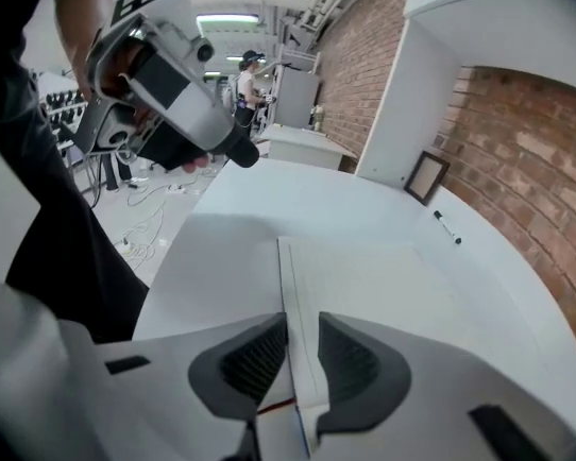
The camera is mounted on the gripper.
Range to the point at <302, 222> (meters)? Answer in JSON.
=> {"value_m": 0.223}
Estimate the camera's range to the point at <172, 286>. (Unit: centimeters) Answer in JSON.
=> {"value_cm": 11.9}
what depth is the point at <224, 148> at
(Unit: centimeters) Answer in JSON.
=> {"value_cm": 8.4}
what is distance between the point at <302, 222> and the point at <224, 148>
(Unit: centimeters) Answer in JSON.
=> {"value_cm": 15.4}
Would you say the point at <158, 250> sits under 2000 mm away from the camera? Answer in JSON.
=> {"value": true}
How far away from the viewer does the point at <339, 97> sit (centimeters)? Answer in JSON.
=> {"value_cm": 129.1}
